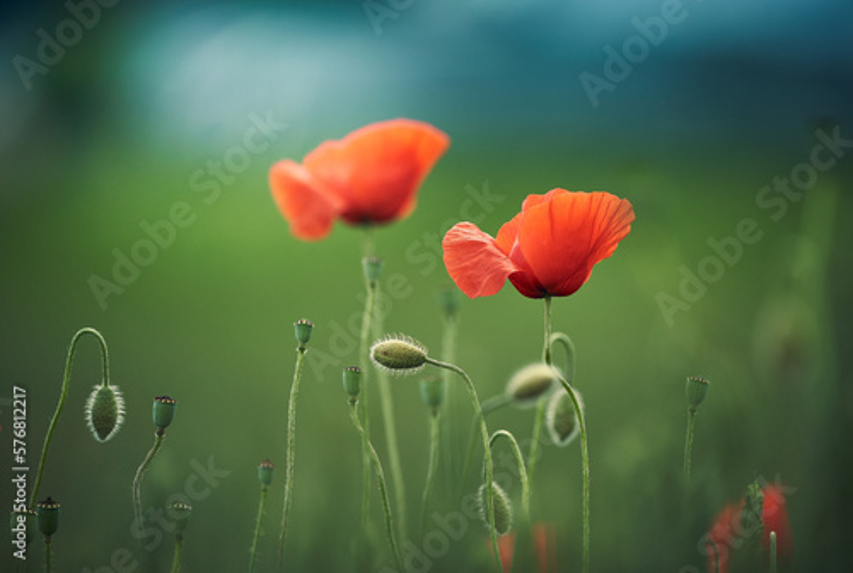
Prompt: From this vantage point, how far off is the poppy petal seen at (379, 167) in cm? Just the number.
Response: 47.7

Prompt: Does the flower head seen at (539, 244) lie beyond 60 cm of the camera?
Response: No

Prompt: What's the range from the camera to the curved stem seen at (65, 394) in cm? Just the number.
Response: 43.7

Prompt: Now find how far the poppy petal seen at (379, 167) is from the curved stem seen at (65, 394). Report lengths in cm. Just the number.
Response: 13.1

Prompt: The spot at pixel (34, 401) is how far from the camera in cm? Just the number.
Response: 65.6

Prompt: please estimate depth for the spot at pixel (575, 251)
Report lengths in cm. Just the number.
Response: 43.9

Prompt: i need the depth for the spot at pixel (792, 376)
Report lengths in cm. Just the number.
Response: 53.0

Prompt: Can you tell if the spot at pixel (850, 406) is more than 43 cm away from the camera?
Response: Yes

